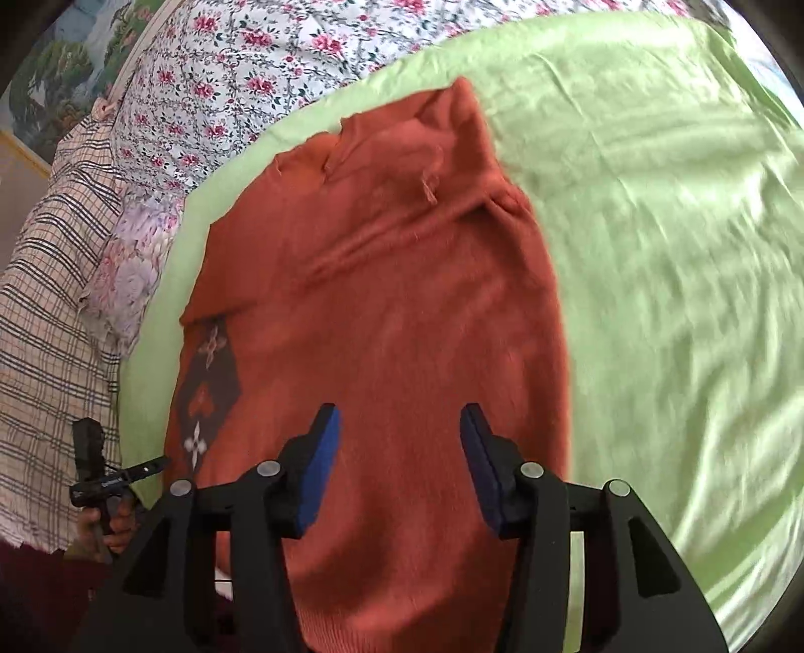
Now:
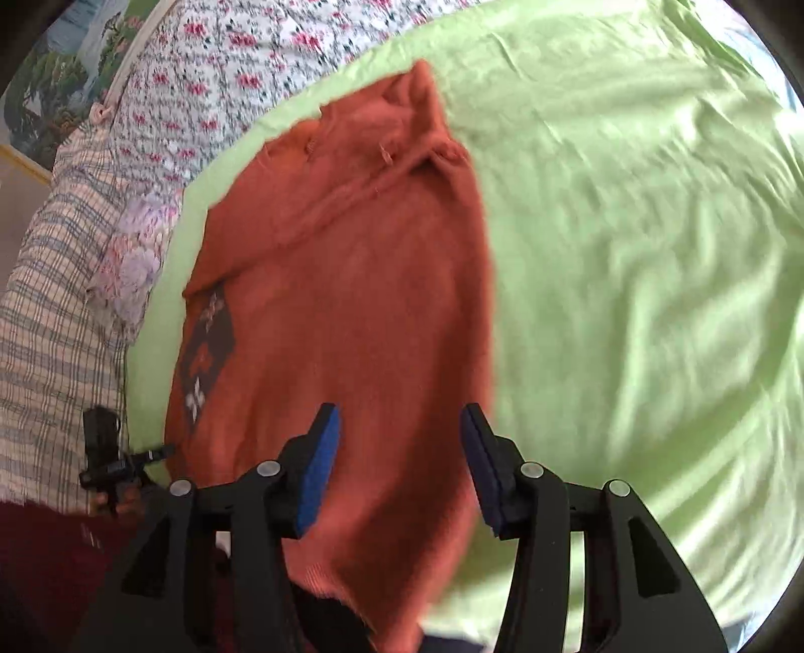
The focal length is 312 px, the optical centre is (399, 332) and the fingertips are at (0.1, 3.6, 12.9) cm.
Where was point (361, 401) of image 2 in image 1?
[403, 488]
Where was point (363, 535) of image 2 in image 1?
[408, 634]
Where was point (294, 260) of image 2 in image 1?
[311, 303]
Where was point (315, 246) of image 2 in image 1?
[339, 291]
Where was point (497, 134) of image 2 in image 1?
[560, 182]
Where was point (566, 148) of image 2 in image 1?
[641, 213]
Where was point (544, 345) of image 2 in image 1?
[619, 459]
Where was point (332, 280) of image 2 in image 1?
[360, 334]
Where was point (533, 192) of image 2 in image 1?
[608, 266]
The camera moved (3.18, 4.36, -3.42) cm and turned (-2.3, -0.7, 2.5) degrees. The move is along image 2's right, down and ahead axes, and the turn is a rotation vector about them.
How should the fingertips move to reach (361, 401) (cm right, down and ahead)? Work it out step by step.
Same point in image 1: (403, 488)
Lens distortion: too large to triangulate
Depth by eye ≈ 18.5 cm
Right of the camera = (x − centre x) × depth / focal length = (361 − 399) × 18.5 / 312 = -2.3 cm
Down from the camera = (y − centre y) × depth / focal length = (401 − 332) × 18.5 / 312 = 4.1 cm
From the fingertips = (right, down, depth) − fingertips = (-2.3, 4.1, 18.5) − (0.1, 3.6, 12.9) = (-2.4, 0.5, 5.6) cm
If I closed now, would that point be between the fingertips? no
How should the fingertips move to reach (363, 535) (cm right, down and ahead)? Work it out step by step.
Same point in image 1: (408, 634)
Lens distortion: too large to triangulate
Depth by eye ≈ 14.9 cm
Right of the camera ≈ -2.1 cm
Down from the camera ≈ 11.6 cm
From the fingertips = (right, down, depth) − fingertips = (-2.1, 11.6, 14.9) − (0.1, 3.6, 12.9) = (-2.2, 8.0, 2.0) cm
If I closed now, would that point be between the fingertips? no
